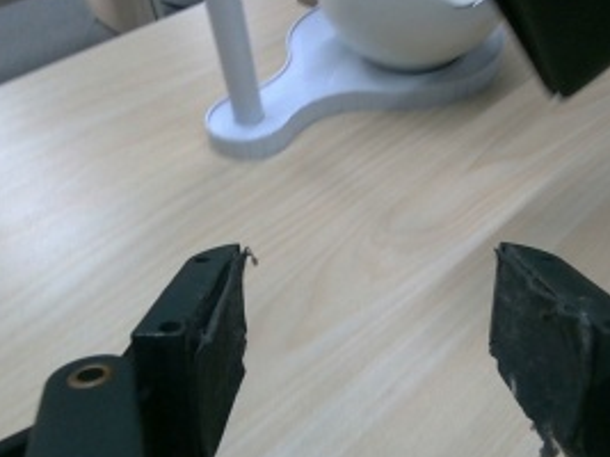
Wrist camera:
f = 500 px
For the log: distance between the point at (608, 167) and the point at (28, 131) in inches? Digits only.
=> 15.6
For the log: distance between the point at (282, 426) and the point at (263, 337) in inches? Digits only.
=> 1.7
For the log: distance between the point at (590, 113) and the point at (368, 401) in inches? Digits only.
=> 10.3
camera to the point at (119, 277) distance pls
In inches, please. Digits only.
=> 10.6
